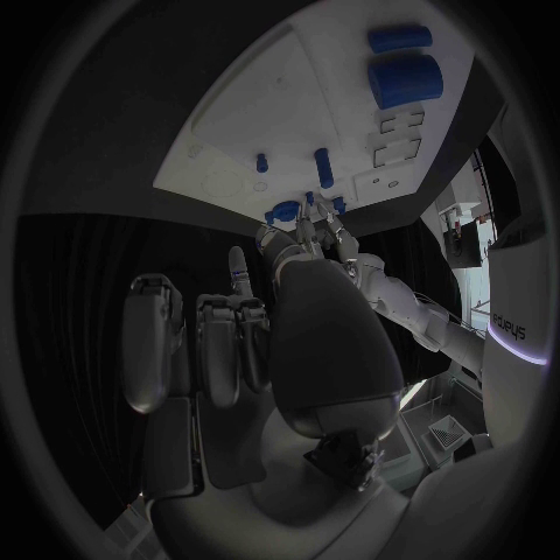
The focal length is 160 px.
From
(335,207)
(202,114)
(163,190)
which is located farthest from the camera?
(335,207)

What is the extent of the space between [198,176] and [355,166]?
234 mm

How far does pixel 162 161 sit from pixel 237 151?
0.10 meters

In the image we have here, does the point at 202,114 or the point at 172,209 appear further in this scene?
the point at 172,209

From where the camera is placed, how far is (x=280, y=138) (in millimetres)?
137

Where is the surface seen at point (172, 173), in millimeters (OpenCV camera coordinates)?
(-133, -109, 158)

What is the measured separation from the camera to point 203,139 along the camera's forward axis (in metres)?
0.12

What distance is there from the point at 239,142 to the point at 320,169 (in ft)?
0.30

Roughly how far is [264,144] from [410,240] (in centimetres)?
157.2

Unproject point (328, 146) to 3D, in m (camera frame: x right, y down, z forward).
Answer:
(0.061, -0.125, 0.154)

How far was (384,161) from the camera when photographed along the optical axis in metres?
0.17

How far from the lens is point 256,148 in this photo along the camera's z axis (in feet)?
0.48

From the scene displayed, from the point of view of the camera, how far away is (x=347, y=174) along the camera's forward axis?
22.8cm

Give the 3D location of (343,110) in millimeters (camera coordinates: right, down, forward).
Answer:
(69, -140, 117)

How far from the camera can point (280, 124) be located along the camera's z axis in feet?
0.40

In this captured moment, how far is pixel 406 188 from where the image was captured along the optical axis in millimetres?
264

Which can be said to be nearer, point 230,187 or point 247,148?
point 247,148

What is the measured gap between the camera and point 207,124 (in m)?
0.10

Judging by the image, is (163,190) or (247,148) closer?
(247,148)

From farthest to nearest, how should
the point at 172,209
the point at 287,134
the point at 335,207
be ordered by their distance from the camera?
the point at 335,207 → the point at 172,209 → the point at 287,134

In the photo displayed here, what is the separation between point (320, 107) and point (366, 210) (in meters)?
0.38

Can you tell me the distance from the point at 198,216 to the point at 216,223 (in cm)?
5.5

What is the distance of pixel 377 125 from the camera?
13.0cm
